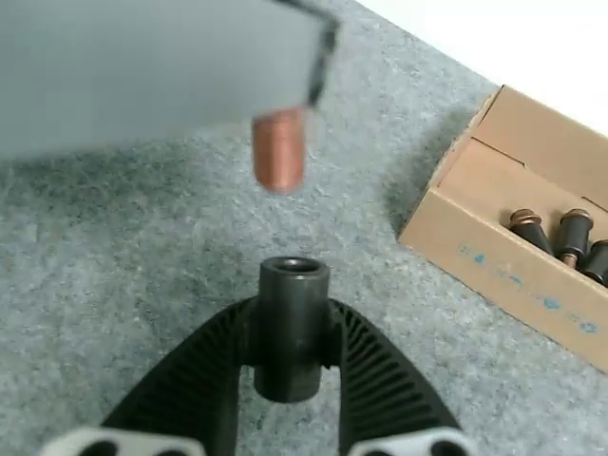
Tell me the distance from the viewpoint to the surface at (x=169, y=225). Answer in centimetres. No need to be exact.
I'd say 24 centimetres.

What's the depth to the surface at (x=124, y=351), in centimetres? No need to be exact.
Approximately 20 centimetres.

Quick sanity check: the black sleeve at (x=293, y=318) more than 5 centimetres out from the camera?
Yes

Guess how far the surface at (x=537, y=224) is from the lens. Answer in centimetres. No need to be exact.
Roughly 29 centimetres.

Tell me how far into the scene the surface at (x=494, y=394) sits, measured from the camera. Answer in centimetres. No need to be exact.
It's roughly 22 centimetres from the lens.

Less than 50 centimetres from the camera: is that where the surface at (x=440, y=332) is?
Yes

